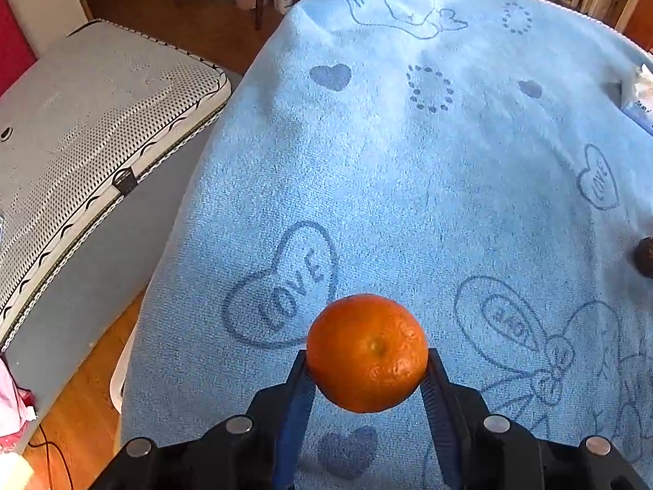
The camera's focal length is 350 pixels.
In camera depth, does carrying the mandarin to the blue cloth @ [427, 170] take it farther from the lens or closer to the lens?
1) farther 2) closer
1) farther

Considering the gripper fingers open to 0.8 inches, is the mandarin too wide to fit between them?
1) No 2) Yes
2) Yes

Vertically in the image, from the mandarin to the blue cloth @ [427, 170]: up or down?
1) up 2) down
1) up

